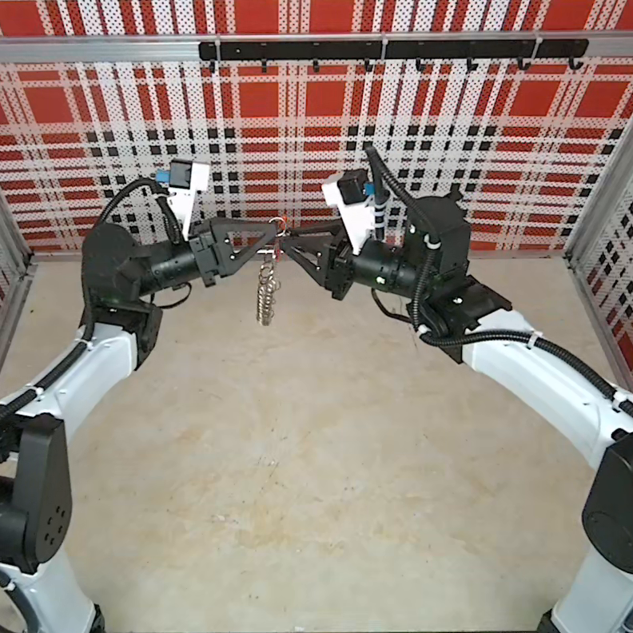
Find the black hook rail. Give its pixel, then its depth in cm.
(317, 50), 91.0 cm
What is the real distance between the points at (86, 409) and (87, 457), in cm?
40.0
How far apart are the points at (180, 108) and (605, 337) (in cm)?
93.4
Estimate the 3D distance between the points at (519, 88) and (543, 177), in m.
0.22
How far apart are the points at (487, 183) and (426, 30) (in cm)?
36.5
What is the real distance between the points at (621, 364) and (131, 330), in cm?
94.5
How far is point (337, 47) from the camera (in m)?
0.90
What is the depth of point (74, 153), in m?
1.10
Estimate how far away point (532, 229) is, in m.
1.24
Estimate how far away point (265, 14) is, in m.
0.90
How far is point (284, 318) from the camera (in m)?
1.11
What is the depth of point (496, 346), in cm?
58.2
